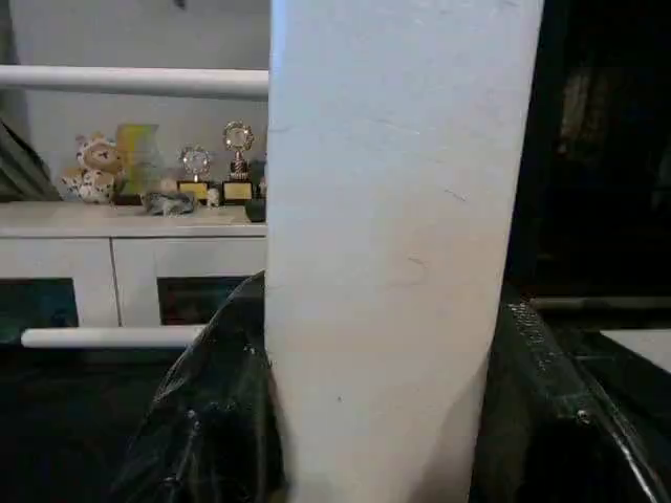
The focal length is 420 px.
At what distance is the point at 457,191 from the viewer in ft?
0.236

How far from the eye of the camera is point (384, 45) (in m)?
0.066

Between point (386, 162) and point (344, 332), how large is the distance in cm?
3.2

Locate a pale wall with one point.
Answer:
(126,33)

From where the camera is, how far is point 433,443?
0.083 metres

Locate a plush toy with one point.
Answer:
(88, 178)

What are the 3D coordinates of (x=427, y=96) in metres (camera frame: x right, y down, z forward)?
(0.015, -0.026, 0.068)

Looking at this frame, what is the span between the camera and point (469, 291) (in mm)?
77

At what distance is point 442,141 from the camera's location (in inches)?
2.75

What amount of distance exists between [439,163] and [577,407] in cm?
4.4

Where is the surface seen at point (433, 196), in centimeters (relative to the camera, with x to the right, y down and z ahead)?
(1.7, -1.0, 7.2)

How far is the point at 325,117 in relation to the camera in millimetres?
70

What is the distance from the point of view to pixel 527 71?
6.8cm

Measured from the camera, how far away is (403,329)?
0.256ft
